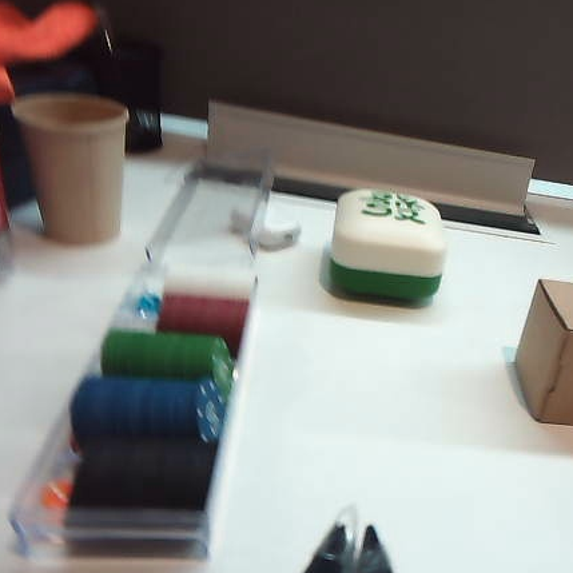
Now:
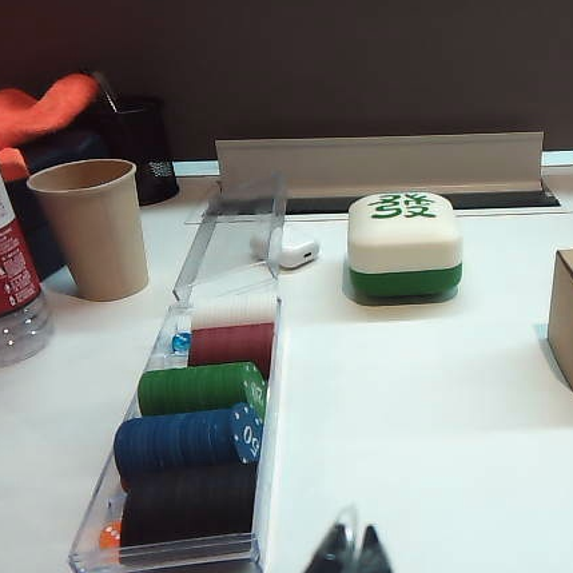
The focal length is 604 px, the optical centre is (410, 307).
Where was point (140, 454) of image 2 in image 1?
[98, 417]
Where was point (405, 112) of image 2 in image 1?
[405, 113]
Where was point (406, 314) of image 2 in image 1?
[380, 314]
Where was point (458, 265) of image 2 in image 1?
[439, 275]
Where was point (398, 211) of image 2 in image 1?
[388, 211]
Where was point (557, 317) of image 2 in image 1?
[528, 343]
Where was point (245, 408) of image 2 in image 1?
[211, 384]
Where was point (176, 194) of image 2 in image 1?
[159, 147]
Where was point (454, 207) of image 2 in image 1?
[442, 217]
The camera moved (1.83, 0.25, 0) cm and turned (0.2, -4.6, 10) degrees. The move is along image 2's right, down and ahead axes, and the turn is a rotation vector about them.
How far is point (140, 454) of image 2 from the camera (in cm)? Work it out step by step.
Match in image 1: (98, 417)
Lens distortion: small
Without the rotation = (98, 417) rotated by (-0.2, 4.6, -10) degrees = (179, 462)
Shift in x = 179 - 140 = 39 px
Pixels from centre = 179 - 410 = -231 px
Depth = (focal length * move right - pixels from centre * move ahead) / shift = (604 * 1.83 - (-231) * 0) / 39 = (1105.32 - 0) / 39 = 1105.32 / 39 = 28.3 cm
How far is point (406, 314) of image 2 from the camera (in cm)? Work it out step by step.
Match in image 1: (380, 314)
Lens distortion: small
Without the rotation = (380, 314) rotated by (-0.2, 4.6, -10) degrees = (430, 317)
Shift in x = 430 - 406 = 24 px
Pixels from centre = 430 - 410 = 20 px
Depth = (focal length * move right - pixels from centre * move ahead) / shift = (604 * 1.83 - 20 * 0) / 24 = (1105.32 - 0) / 24 = 1105.32 / 24 = 46.1 cm
